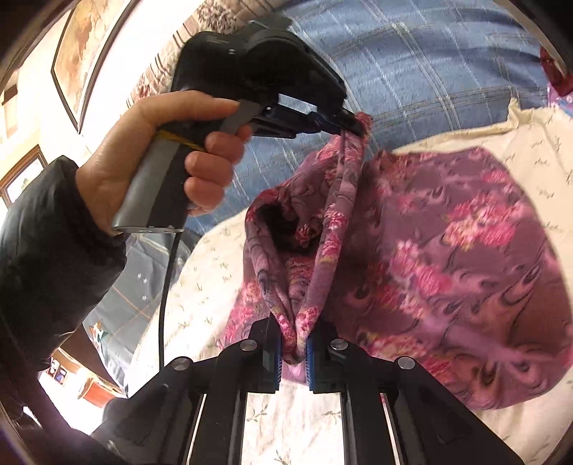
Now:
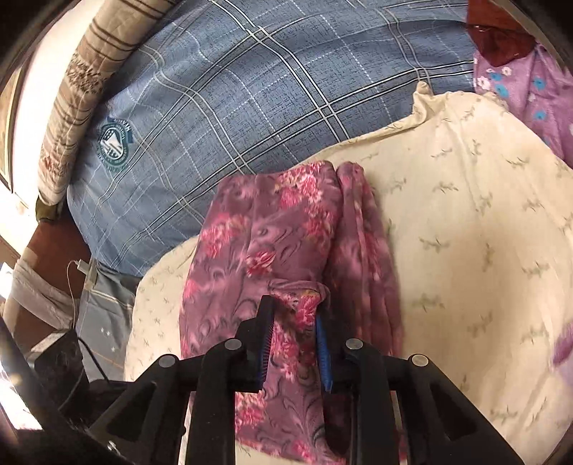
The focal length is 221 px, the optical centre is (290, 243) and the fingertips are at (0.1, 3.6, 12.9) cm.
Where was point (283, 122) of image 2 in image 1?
[411, 102]
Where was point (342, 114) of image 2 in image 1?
[458, 108]
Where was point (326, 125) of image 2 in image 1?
[444, 114]
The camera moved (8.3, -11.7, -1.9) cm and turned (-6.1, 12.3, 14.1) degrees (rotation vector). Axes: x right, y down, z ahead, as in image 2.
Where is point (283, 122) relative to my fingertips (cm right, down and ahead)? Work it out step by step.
In image 1: (411, 102)
Lens distortion: too large to triangulate
Depth by eye ≈ 28.4 cm
Right of the camera ≈ -1.0 cm
Down from the camera ≈ -17.6 cm
From the fingertips = (right, down, depth) − fingertips = (-1.0, -17.6, 28.4) − (0.1, 3.6, 12.9) = (-1.1, -21.2, 15.5) cm
If I closed now, would that point be between the fingertips? no
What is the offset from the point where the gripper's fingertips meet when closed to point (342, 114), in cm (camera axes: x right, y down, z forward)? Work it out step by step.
In image 1: (458, 108)
Lens distortion: too large to triangulate
Depth by eye ≈ 26.1 cm
Right of the camera ≈ 7.1 cm
Down from the camera ≈ -17.9 cm
From the fingertips = (right, down, depth) − fingertips = (7.1, -17.9, 26.1) − (0.1, 3.6, 12.9) = (7.0, -21.5, 13.2) cm
If I closed now, would that point be between the fingertips? no
